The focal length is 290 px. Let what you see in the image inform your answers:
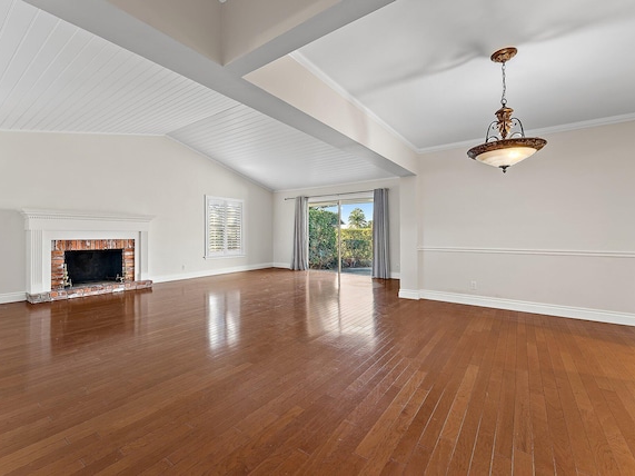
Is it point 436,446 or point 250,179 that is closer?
point 436,446

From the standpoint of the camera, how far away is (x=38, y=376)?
2.27 metres

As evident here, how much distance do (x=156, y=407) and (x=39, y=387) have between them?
3.38 feet

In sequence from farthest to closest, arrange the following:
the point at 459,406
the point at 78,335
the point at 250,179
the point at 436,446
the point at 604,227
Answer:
the point at 250,179, the point at 604,227, the point at 78,335, the point at 459,406, the point at 436,446

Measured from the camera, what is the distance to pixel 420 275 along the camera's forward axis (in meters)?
5.29

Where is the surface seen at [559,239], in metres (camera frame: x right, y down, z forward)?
(3.36, 0.02, 4.25)

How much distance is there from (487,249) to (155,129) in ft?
22.0

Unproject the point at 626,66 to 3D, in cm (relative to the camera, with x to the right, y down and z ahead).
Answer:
(276, -154, 276)

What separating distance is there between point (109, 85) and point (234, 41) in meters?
2.77

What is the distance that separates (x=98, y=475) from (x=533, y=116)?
526 centimetres

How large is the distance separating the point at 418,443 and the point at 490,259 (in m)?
3.82

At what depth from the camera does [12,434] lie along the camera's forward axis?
1.61 m

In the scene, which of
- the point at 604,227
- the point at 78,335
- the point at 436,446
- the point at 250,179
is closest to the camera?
the point at 436,446

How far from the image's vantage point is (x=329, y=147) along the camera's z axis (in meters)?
6.21

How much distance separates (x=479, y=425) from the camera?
5.99 feet

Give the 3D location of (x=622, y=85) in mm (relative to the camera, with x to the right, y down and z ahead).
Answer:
(3049, -1536, 3094)

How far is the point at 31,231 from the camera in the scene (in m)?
4.75

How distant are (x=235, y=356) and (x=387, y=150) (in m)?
3.28

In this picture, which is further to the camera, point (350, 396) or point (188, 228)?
point (188, 228)

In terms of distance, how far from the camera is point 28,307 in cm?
437

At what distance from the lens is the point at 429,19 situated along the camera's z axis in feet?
6.93

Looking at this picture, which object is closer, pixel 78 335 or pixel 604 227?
pixel 78 335

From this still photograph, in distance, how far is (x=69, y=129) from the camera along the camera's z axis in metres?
5.13
